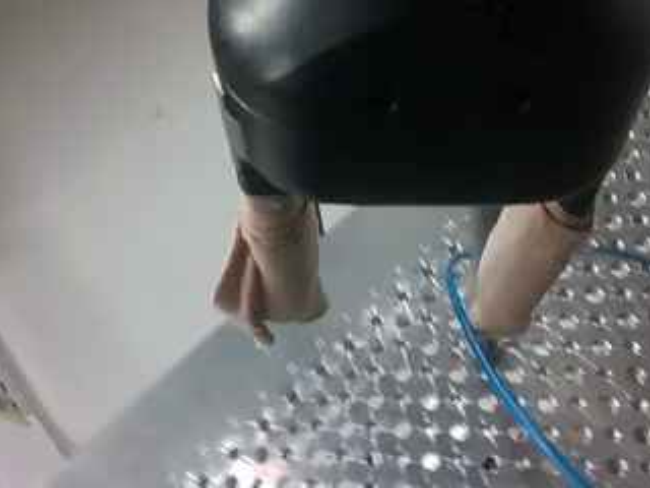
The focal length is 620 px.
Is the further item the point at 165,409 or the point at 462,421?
the point at 165,409

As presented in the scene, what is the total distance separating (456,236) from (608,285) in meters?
0.084

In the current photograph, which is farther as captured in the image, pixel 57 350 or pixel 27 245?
pixel 27 245

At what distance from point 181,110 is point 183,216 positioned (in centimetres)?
26.9

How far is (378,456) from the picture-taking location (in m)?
0.298

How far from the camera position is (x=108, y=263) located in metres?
1.239

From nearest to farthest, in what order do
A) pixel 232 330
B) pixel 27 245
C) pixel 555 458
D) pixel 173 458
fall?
pixel 555 458 → pixel 173 458 → pixel 232 330 → pixel 27 245

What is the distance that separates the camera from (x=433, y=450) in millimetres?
294

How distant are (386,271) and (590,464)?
0.140m

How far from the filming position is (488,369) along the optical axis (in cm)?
30.0

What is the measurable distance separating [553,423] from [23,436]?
1.022 m

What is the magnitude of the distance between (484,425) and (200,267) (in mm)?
957

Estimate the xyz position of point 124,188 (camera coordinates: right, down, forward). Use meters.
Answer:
(-0.412, -0.115, 1.315)

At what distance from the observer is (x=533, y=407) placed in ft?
0.959

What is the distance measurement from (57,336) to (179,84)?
60.2 centimetres

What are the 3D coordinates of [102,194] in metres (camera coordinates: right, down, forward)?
(-0.458, -0.102, 1.319)

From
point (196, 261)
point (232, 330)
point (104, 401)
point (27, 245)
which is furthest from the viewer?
point (27, 245)

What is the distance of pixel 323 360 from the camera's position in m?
0.327

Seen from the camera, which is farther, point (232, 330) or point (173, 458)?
point (232, 330)

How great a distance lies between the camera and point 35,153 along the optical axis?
4.625ft

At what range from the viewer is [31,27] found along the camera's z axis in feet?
5.302

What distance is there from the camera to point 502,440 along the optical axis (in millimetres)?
289

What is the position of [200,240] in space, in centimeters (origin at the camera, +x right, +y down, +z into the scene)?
(-24.2, -0.6, 122.1)
